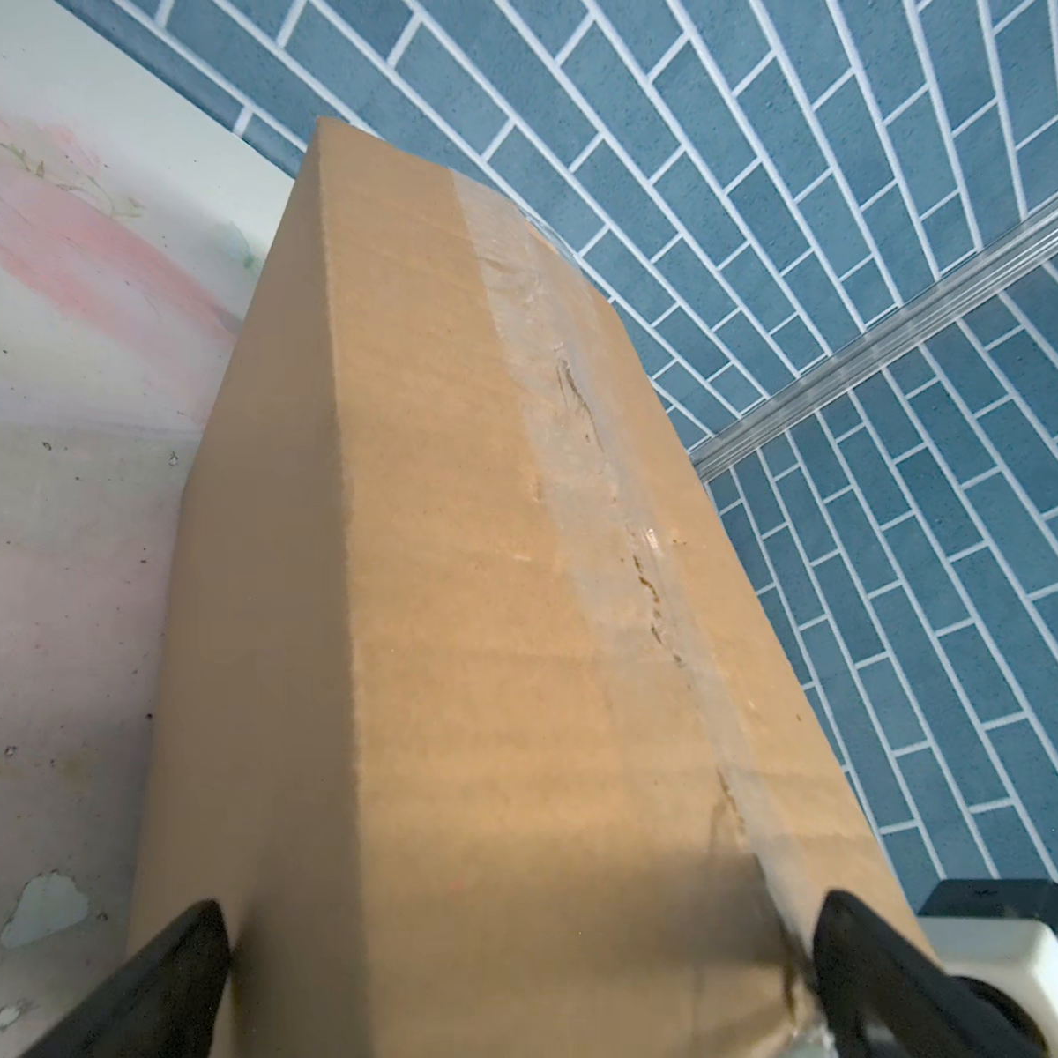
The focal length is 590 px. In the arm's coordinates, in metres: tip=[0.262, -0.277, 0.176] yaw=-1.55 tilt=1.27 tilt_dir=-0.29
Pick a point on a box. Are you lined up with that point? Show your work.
Box: pixel (500, 799)
Spot straight below the gripper: (510, 923)
Offset right in the picture ~ -0.015 m
Offset up in the picture ~ 0.011 m
Picture right, in the arm's axes = (cos(yaw), sin(yaw)) = (cos(-1.55), sin(-1.55)) = (0.021, -1.000)
Picture up, in the arm's axes = (-sin(yaw), cos(yaw)) = (1.000, 0.021)
Move = offset right * picture right + offset up * picture up = -0.015 * (0.021, -1.000) + 0.011 * (1.000, 0.021) = (0.011, 0.015) m
New position = tip + move = (0.262, -0.277) + (0.011, 0.015) = (0.273, -0.262) m
Length of the move = sqrt(0.011**2 + 0.015**2) = 0.019 m
Lined up (within 0.02 m)? 0.019 < 0.02, so yes
